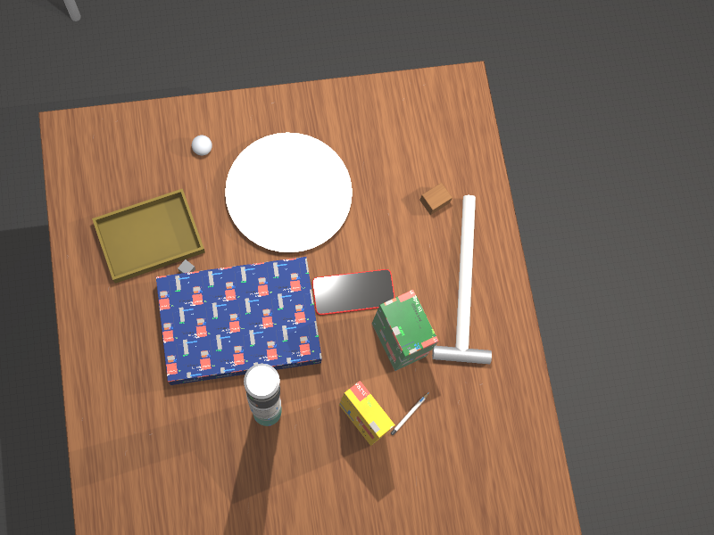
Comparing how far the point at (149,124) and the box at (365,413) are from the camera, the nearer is the box at (365,413).
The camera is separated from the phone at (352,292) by 1.92 m.
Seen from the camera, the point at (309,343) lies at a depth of 1.85 m.
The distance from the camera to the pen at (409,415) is 1.87 m.
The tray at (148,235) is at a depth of 1.93 m.
